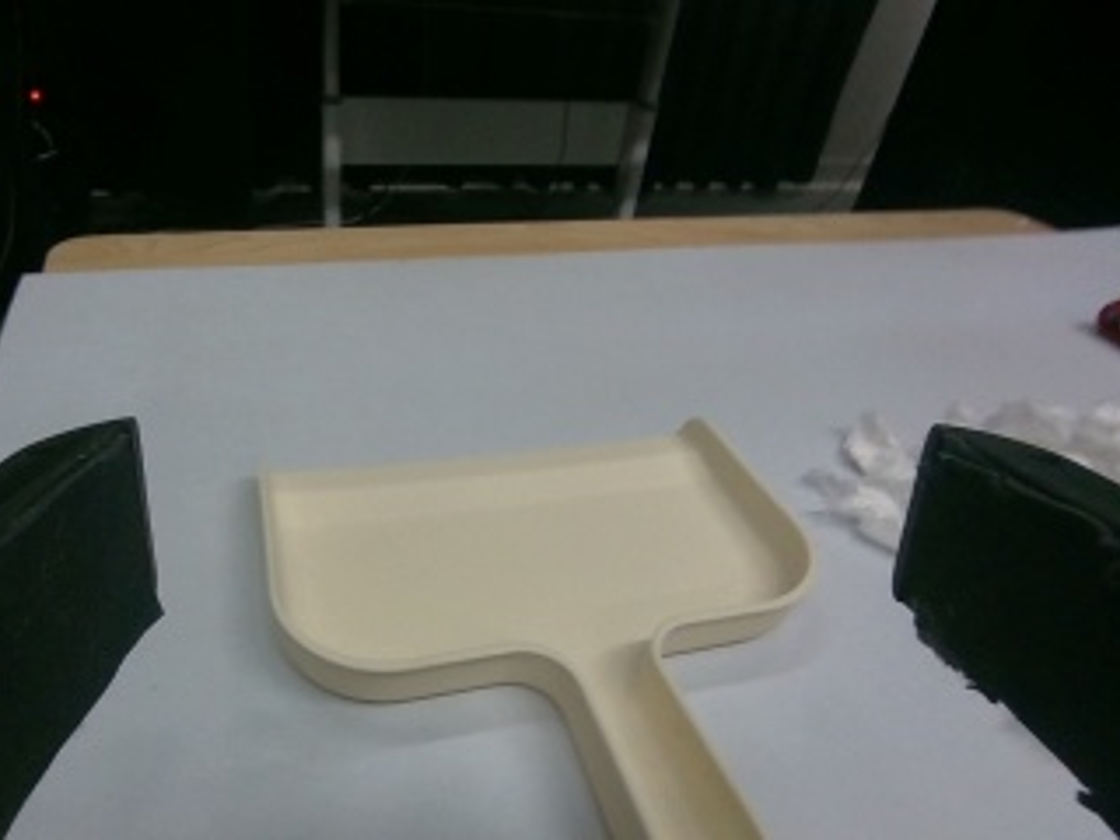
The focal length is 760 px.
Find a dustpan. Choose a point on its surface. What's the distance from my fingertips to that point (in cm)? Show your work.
Where the fingertips would meet: pixel (516, 471), depth ≈ 11.4 cm
Dustpan: pixel (533, 561), depth ≈ 25.5 cm
Forward = object depth − fingertip depth = 25.5 − 11.4 = 14.1 cm
Right of the fingertips ≈ 1.8 cm
Down from the fingertips ≈ 4.0 cm
Distance = √(forward² + right² + down²) = √(14.1² + 1.8² + 4.0²) = 14.8 cm
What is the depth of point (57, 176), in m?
1.765
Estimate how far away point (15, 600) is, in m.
0.065
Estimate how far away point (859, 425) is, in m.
0.341
